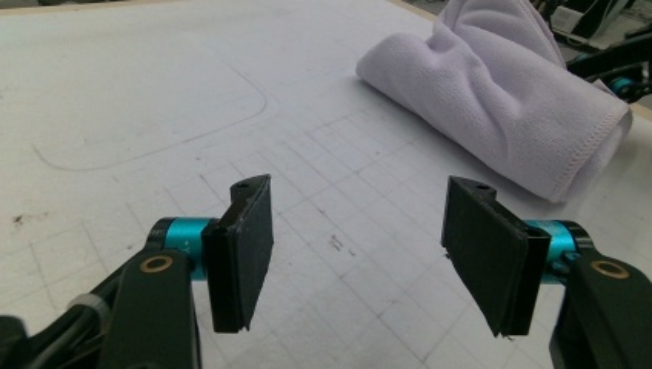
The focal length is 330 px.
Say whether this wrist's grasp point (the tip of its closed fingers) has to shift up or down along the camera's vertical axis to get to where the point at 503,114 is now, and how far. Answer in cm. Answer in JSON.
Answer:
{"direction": "up", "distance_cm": 5.3}

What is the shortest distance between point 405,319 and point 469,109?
0.149m

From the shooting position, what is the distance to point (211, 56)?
0.292 m

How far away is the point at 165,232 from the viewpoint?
7.6cm

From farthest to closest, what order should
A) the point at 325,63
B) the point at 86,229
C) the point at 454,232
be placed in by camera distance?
the point at 325,63 → the point at 86,229 → the point at 454,232

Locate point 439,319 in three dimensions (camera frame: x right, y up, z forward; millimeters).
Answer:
(51, -61, 150)

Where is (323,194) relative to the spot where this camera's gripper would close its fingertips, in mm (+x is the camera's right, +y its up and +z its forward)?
(-11, 2, 80)

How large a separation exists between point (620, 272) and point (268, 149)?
0.596 feet

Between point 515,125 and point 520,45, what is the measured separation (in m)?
0.077

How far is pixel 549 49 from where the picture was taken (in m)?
0.263

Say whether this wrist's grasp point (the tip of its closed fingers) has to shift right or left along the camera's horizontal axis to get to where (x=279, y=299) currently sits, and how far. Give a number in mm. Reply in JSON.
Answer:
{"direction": "left", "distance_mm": 30}

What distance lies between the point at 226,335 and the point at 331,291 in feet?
0.156

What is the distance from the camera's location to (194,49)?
0.295 metres

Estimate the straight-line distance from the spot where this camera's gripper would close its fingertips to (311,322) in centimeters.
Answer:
5.9

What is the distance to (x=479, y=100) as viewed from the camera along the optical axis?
0.225m

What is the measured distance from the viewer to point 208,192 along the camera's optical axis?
0.591 ft

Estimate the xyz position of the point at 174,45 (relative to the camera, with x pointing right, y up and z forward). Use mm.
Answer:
(-135, 124, 295)

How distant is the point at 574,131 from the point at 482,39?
102 mm

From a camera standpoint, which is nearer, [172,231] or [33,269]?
[172,231]

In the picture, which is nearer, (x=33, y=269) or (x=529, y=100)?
(x=33, y=269)

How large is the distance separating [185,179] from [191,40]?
0.603ft

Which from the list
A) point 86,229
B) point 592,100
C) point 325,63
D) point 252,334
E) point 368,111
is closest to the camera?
point 252,334

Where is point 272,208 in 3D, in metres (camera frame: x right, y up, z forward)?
(-0.029, -0.013, 0.180)

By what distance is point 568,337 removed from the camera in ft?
0.213

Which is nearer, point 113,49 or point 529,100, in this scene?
point 529,100

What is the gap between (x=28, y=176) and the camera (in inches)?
6.64

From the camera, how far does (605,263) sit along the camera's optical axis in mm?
64
